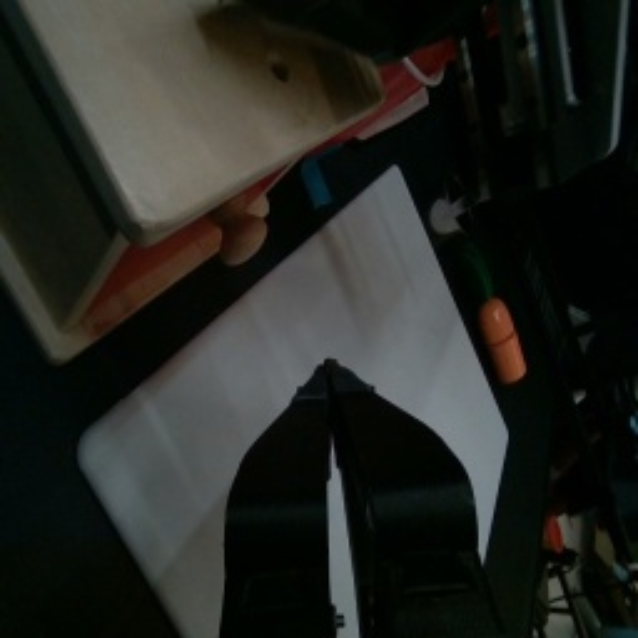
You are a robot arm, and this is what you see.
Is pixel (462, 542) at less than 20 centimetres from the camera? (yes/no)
yes
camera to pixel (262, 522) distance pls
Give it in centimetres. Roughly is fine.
7
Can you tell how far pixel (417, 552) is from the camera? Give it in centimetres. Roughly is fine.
7
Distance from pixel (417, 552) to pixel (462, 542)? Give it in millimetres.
9
